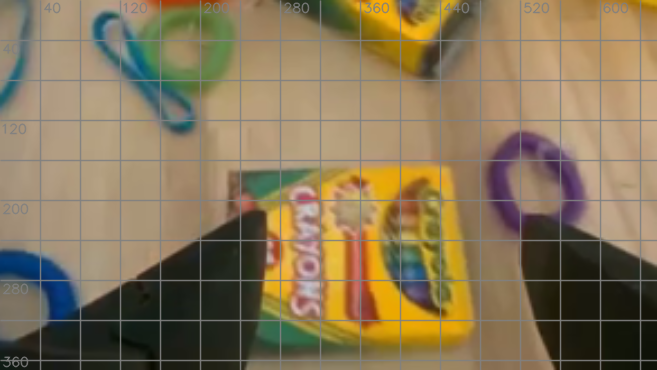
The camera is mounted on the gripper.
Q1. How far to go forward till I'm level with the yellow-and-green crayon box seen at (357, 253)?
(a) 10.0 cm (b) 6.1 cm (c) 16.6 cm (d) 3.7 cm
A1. (a) 10.0 cm

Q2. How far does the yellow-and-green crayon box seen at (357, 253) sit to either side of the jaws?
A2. 0.9 cm left.

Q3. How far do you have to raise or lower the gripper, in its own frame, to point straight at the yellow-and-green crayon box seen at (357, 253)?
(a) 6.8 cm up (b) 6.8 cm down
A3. (b) 6.8 cm down

